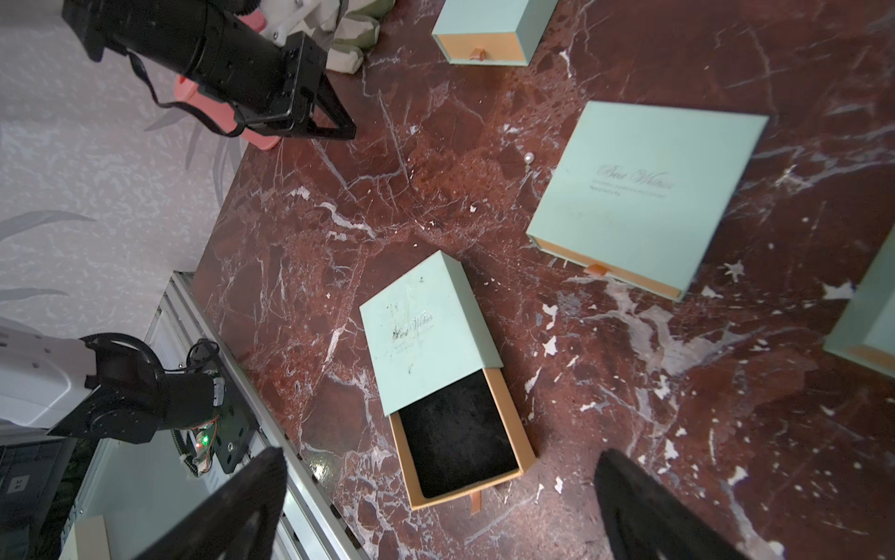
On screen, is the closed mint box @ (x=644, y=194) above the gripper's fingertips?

Yes.

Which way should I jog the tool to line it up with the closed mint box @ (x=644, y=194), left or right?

To reach the closed mint box @ (x=644, y=194), the hand has to go right.

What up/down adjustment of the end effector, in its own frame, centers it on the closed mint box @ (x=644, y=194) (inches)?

The TCP, moving up or down in the end effector's frame to center on the closed mint box @ (x=644, y=194), needs to go 1.9 in up.

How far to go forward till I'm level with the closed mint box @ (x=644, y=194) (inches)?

The fingertips would draw level with the closed mint box @ (x=644, y=194) after a forward move of 4.7 in.

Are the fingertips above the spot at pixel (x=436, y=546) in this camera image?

Yes.

